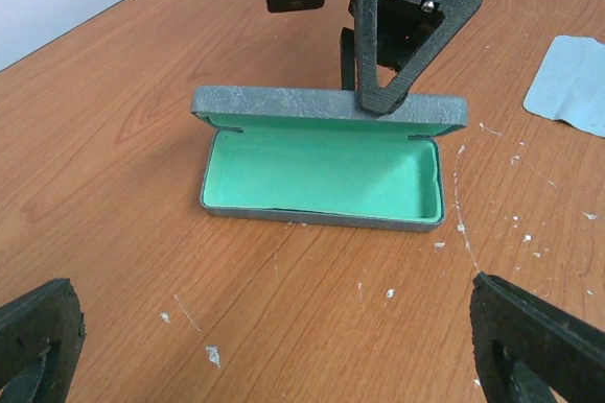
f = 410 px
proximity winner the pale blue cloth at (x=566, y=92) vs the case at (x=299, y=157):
The case.
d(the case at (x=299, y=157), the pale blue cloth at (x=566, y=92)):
24.7 centimeters.
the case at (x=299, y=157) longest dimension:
16.4 centimeters.
